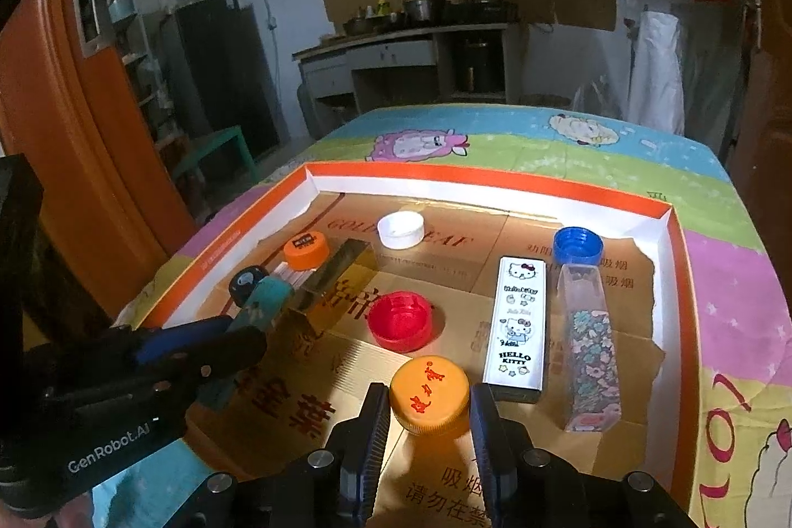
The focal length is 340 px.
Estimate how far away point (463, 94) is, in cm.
145.6
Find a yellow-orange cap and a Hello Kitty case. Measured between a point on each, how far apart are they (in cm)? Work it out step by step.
Yellow-orange cap: pixel (430, 389), depth ≈ 11.9 cm
Hello Kitty case: pixel (516, 346), depth ≈ 14.4 cm
Gap in the image plane ≈ 3.9 cm
Depth gap = 14.4 - 11.9 = 2.5 cm
Straight-line distance = √(gap in the image plane² + depth gap²) = √(3.9² + 2.5²) = 4.6 cm
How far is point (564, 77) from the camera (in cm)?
149.2
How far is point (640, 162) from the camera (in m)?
0.28
